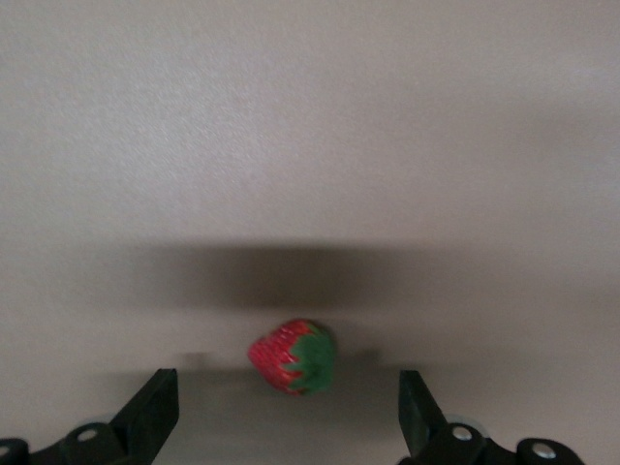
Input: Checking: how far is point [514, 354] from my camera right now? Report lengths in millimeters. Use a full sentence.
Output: Point [514, 354] is at a depth of 199 mm.
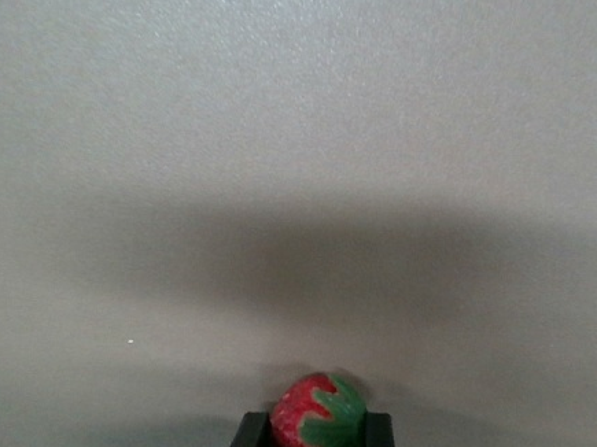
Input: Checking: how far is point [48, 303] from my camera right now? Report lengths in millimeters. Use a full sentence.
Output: Point [48, 303] is at a depth of 161 mm.
